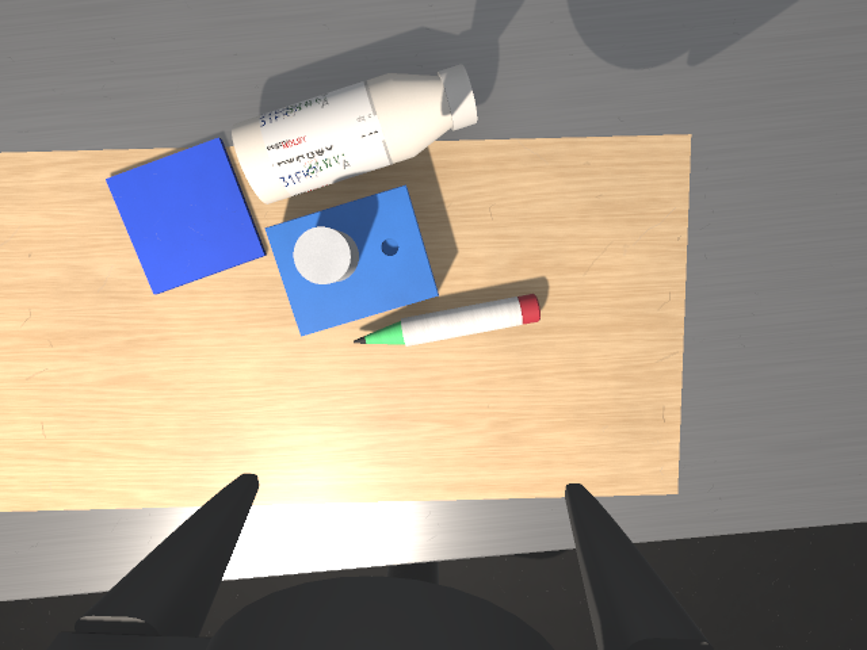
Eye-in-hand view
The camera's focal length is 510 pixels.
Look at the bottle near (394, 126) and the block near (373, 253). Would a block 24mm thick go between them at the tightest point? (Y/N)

N

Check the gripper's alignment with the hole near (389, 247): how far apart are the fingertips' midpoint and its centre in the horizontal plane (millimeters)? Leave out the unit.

71

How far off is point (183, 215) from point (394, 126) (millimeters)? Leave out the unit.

137

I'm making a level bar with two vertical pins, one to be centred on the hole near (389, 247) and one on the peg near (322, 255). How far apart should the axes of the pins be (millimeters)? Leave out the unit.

31

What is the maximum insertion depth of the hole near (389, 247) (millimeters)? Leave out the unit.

6

